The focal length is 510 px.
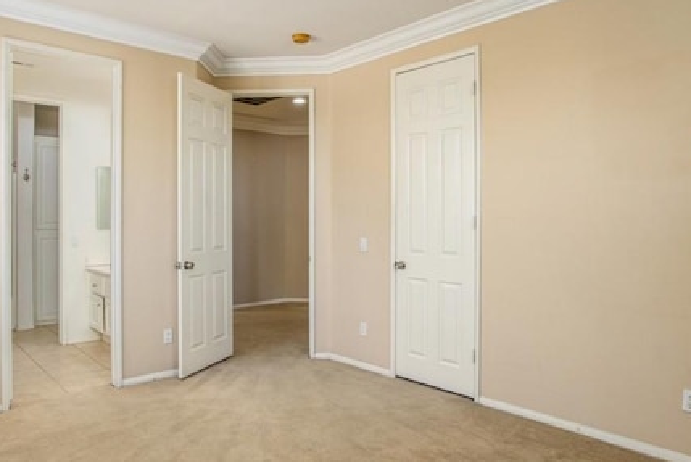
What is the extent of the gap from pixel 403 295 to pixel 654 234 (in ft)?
5.73

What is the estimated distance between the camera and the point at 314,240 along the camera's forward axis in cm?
449

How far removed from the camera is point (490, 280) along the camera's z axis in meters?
3.38

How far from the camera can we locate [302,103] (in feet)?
20.0

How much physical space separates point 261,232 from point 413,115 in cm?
408

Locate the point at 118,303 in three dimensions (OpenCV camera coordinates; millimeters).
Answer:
(-1651, 525, 3588)

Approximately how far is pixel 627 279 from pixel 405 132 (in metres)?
1.81

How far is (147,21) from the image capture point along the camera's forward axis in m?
3.46

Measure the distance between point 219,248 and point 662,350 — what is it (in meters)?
3.15

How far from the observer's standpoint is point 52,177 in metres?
5.42

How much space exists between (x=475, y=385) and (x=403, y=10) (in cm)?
255

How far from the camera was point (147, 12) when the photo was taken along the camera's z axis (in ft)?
10.8

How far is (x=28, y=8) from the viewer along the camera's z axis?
3064 mm

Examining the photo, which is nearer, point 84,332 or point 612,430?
point 612,430

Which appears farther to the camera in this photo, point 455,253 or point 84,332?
point 84,332

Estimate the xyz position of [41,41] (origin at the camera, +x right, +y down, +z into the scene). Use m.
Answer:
(-1.99, -1.24, 3.19)

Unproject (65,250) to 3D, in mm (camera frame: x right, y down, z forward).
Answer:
(-2763, 190, 4836)

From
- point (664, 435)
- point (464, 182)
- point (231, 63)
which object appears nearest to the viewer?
point (664, 435)

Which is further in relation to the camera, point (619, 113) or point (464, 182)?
point (464, 182)

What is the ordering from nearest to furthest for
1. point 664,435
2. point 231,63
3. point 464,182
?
point 664,435 → point 464,182 → point 231,63

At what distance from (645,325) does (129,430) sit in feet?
9.45

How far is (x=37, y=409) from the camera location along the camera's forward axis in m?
3.13

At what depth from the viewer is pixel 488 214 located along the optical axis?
3383mm
